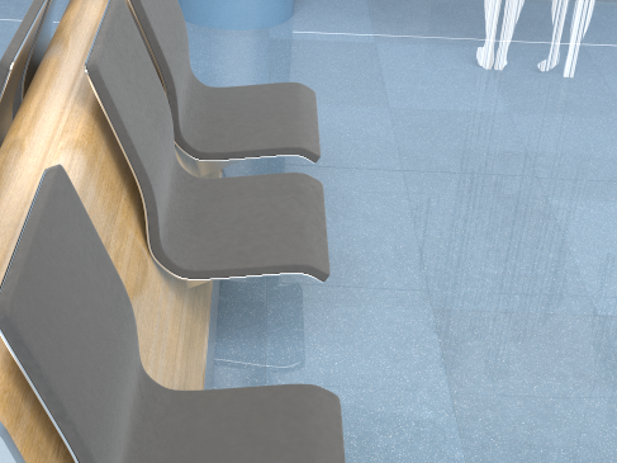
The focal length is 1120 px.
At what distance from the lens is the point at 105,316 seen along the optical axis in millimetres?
2008

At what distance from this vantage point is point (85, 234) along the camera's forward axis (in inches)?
80.3

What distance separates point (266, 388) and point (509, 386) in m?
0.97

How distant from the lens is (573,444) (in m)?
2.82

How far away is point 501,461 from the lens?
275 centimetres

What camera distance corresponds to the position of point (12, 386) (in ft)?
5.59

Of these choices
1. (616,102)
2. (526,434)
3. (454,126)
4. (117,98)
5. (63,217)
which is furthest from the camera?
(616,102)

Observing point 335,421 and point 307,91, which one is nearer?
point 335,421

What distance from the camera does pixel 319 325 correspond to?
10.6 ft

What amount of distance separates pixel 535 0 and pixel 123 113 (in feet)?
12.6

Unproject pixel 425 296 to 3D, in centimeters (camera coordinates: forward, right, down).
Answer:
(339, 35, 20)

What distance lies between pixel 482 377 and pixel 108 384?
1401 mm

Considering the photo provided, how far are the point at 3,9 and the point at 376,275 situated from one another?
278 cm

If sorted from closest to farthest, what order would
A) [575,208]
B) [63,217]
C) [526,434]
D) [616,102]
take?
[63,217]
[526,434]
[575,208]
[616,102]

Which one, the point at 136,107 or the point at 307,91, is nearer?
the point at 136,107

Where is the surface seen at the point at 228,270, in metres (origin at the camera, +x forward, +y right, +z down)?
(2.71, -0.19, 0.10)

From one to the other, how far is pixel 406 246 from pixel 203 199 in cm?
87

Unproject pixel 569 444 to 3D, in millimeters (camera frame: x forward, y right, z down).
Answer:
(2822, 657, 536)

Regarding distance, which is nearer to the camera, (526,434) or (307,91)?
(526,434)

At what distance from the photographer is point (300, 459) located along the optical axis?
2093 mm

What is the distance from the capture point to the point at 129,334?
2132mm

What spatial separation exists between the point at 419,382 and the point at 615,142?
1843 mm

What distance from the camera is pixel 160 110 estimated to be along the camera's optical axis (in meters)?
2.89
